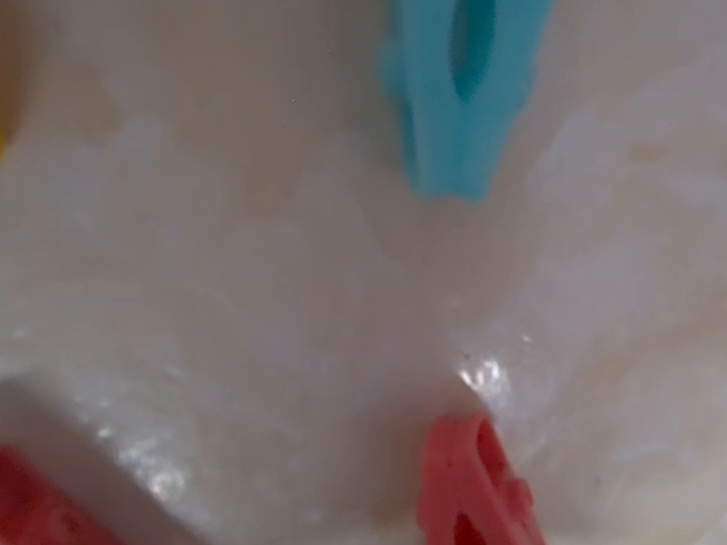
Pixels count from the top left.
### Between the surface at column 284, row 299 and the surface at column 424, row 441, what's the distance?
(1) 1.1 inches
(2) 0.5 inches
1

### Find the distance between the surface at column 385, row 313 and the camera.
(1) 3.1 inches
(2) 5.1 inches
1

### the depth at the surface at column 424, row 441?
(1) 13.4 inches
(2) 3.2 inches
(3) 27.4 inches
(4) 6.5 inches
2

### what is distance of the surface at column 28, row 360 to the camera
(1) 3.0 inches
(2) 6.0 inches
1

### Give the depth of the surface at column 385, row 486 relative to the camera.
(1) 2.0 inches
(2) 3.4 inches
2

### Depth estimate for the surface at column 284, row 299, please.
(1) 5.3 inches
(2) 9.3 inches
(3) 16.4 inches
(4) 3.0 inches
4

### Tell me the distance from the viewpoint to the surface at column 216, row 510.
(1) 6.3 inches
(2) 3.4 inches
2

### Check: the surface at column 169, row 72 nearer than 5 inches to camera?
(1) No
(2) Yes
2

